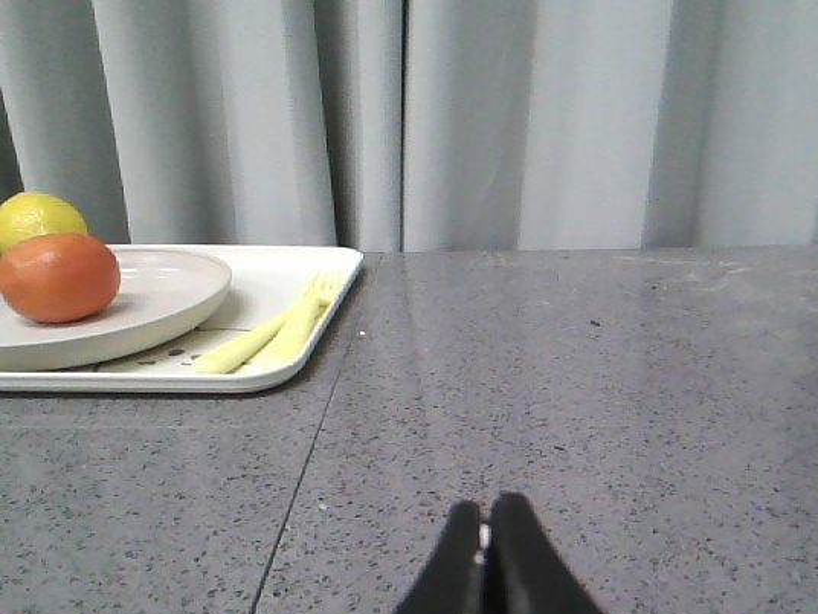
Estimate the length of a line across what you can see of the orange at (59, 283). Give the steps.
Physical size ~ 5.8 cm
Opposite edges: (57, 233), (62, 322)
Size in pixels = sqrt((62 - 57)**2 + (322 - 233)**2) = 89 px
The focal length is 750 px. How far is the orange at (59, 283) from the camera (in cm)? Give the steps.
Distance from the camera = focal length * physical size / size in pixels = 750 * 5.8 / 89 = 48.9 cm
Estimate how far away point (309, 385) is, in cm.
44.0
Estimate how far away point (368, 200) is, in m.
0.696
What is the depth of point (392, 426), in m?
0.397
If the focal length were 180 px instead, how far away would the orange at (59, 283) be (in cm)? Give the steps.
Distance from the camera = focal length * physical size / size in pixels = 180 * 5.8 / 89 = 11.7 cm
